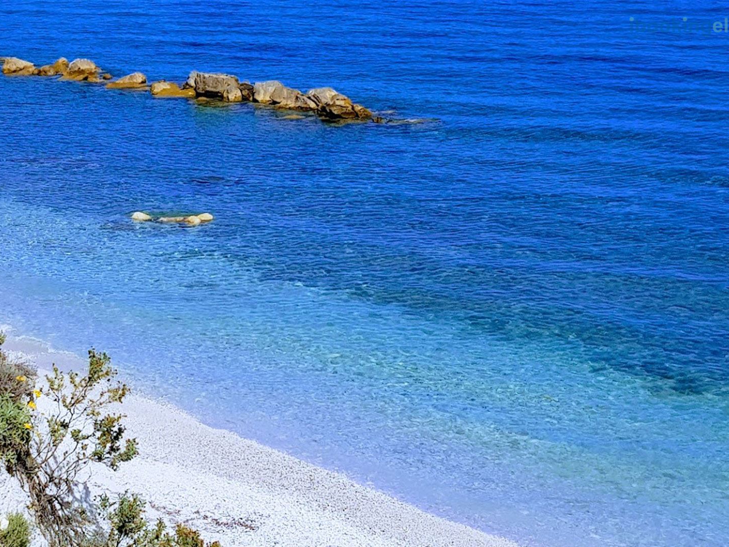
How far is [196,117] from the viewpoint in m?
57.0

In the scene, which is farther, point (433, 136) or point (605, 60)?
point (605, 60)

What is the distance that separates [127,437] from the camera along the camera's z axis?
22.3m

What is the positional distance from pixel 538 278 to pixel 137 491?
19.9 m

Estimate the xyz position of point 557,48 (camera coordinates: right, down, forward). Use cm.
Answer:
(1470, -1716, 7129)

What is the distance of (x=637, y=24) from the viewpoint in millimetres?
80365

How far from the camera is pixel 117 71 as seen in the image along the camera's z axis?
6663 cm

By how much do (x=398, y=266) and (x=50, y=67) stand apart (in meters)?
41.9

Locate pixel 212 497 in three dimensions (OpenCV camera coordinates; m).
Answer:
(-3.30, 4.86, 19.97)

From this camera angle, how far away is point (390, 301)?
32619mm

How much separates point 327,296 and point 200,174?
1609 cm

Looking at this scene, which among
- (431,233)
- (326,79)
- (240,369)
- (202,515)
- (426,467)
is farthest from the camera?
(326,79)

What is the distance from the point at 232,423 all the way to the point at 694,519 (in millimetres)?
11633

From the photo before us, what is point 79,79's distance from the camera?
64917 millimetres

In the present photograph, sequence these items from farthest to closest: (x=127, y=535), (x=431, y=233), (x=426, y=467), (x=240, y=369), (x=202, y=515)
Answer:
(x=431, y=233), (x=240, y=369), (x=426, y=467), (x=202, y=515), (x=127, y=535)

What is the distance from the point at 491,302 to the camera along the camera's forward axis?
32.8 meters

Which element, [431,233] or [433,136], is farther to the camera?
[433,136]

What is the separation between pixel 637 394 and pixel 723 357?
4.01m

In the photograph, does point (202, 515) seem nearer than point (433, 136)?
Yes

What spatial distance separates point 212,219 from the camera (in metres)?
39.8

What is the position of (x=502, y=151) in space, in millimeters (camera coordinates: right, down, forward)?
(7373, -6516, 49810)

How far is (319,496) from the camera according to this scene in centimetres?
2135

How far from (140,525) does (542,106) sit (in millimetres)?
46642
